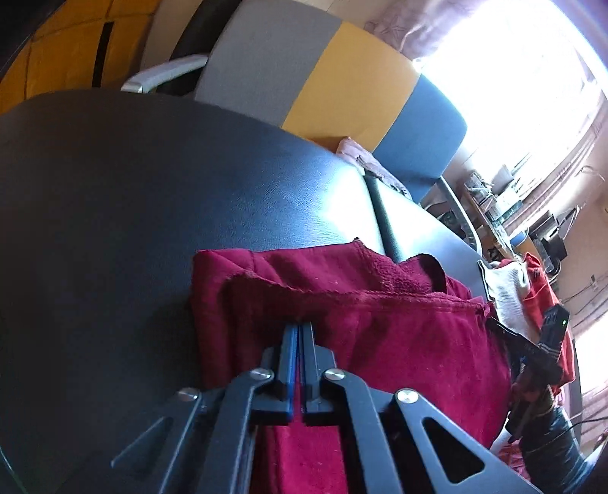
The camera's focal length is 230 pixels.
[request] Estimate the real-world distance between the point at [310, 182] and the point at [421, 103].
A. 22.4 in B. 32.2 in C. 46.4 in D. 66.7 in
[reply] B
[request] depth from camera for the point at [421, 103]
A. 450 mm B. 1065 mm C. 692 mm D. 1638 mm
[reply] C
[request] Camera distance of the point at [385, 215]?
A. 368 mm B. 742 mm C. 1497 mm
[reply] A
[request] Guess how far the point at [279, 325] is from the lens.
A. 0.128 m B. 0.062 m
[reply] A
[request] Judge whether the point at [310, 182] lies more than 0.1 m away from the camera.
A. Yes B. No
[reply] A
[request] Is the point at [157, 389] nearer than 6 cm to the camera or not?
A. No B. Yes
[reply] A
